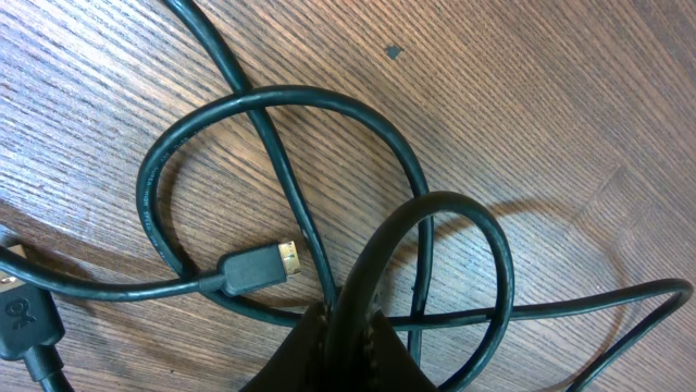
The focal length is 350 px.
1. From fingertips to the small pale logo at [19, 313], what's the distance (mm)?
The separation between the fingertips and the small pale logo at [19, 313] measures 97mm.
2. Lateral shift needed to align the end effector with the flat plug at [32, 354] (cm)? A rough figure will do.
The TCP must translate sideways to align with the flat plug at [32, 354], by 9cm left.
